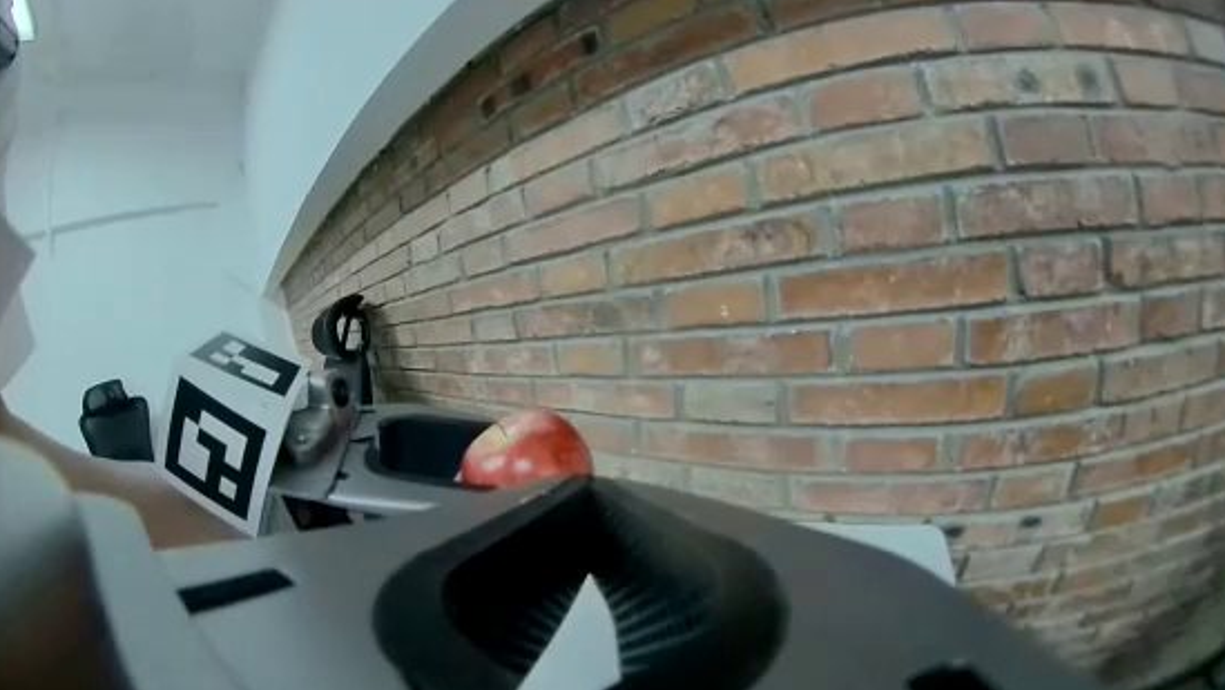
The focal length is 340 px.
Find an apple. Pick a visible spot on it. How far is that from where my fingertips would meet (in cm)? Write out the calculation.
Where the fingertips would meet: pixel (586, 475), depth ≈ 10.7 cm
Apple: pixel (532, 445), depth ≈ 18.0 cm
Ahead = object depth - fingertip depth = 18.0 - 10.7 = 7.3 cm
Right of the fingertips ≈ -3.5 cm
Down from the fingertips ≈ 1.9 cm
Straight-line distance = √(ahead² + right² + down²) = √(7.3² + (-3.5)² + 1.9²) = 8.3 cm
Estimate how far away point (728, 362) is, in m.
0.354
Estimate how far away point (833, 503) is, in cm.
31.4
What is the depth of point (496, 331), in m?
0.543
